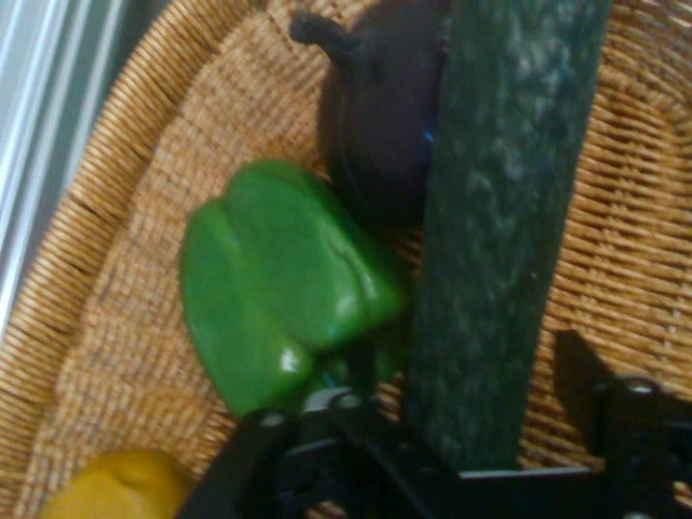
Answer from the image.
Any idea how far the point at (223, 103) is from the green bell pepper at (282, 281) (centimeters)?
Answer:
9.2 centimeters
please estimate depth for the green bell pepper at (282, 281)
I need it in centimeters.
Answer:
19.4 centimeters
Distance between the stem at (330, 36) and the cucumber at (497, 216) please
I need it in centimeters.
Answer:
7.9 centimeters
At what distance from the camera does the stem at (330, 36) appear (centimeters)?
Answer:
19.5 centimeters
